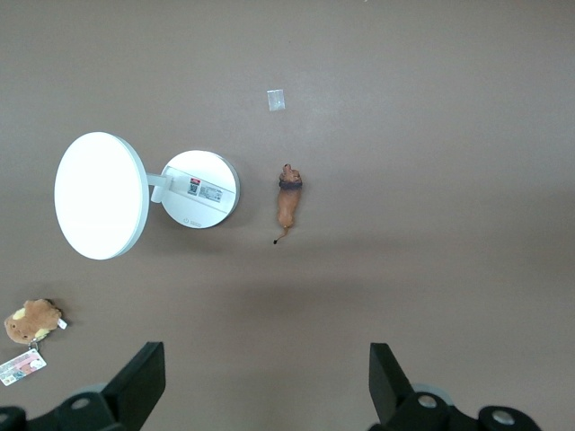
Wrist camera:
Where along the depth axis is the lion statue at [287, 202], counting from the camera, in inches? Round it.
approx. 20 in

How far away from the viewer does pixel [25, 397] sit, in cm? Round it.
approx. 62 cm

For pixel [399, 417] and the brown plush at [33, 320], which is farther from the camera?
the brown plush at [33, 320]

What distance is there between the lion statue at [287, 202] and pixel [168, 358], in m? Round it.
approx. 0.35 m

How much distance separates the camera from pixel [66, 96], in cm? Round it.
approx. 54 cm

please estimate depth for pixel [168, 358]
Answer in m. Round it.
approx. 0.60 m

